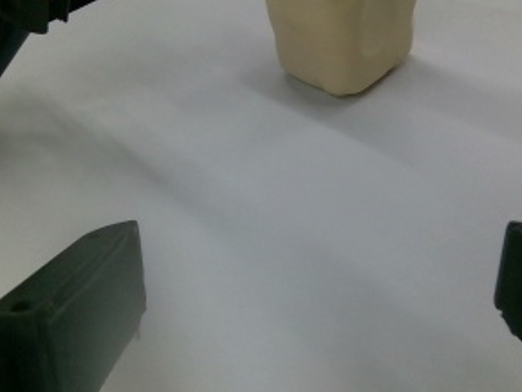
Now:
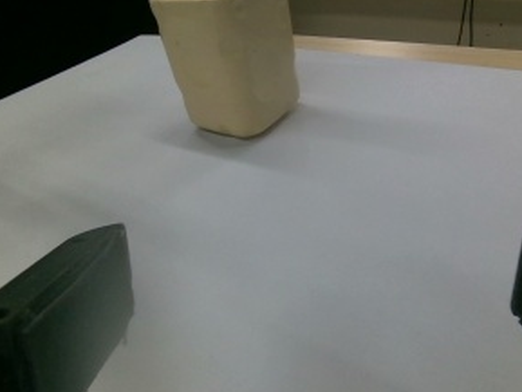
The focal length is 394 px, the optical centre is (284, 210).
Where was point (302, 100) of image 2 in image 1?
[415, 51]
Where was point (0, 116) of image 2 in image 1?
[88, 28]
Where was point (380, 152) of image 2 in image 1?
[501, 143]
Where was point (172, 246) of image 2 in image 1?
[247, 224]
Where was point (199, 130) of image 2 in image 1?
[288, 77]
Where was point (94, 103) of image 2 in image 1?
[180, 24]
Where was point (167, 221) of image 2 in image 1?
[244, 191]
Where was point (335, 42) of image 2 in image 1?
out of view
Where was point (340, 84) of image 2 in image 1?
[464, 32]
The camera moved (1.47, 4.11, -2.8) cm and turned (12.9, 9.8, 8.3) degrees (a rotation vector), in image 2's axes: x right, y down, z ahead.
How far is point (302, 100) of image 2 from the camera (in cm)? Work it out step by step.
In image 1: (415, 51)
Lens distortion: small
With the camera's turn undone = (415, 51) rotated by (-12.9, -9.8, -8.3) degrees = (322, 140)
Parallax in y = 140 - 100 = 40 px
Pixels from centre = 140 - 210 = -70 px
Depth = (focal length × move down - pixels from centre × move ahead) / parallax = (394 × 4.11 - (-70) × (-2.8)) / 40 = (1619.34 - 196) / 40 = 1423.34 / 40 = 35.6 cm
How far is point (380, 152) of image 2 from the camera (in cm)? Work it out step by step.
In image 1: (501, 143)
Lens distortion: small
With the camera's turn undone = (501, 143) rotated by (-12.9, -9.8, -8.3) degrees = (412, 211)
Parallax in y = 211 - 152 = 59 px
Pixels from centre = 211 - 210 = 1 px
Depth = (focal length × move down - pixels from centre × move ahead) / parallax = (394 × 4.11 - 1 × (-2.8)) / 59 = (1619.34 - (-2.8)) / 59 = 1622.14 / 59 = 27.5 cm
